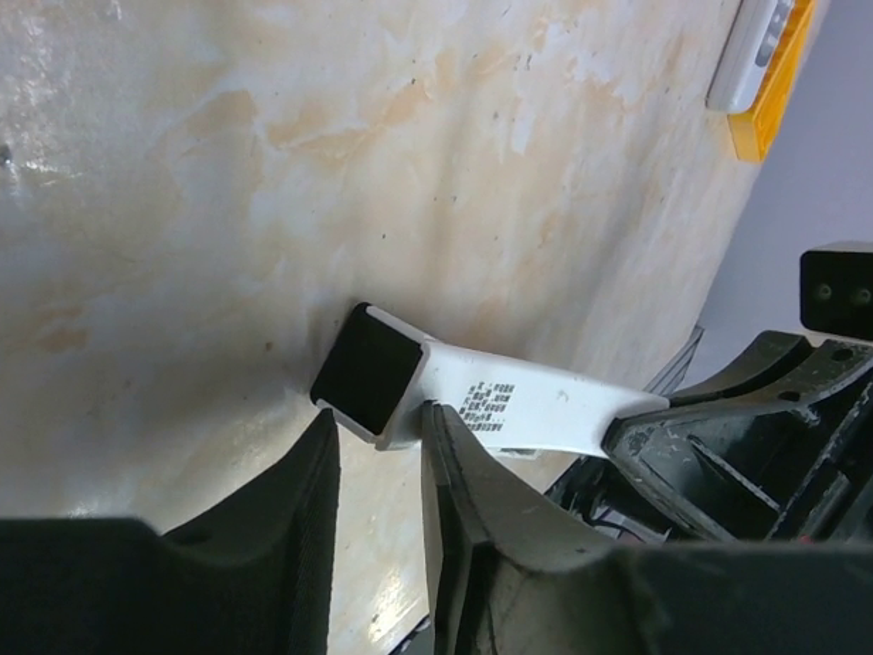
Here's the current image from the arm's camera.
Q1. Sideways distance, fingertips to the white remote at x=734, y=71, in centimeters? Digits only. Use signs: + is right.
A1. +18.9

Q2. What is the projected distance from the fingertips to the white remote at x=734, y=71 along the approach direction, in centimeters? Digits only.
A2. 24.4

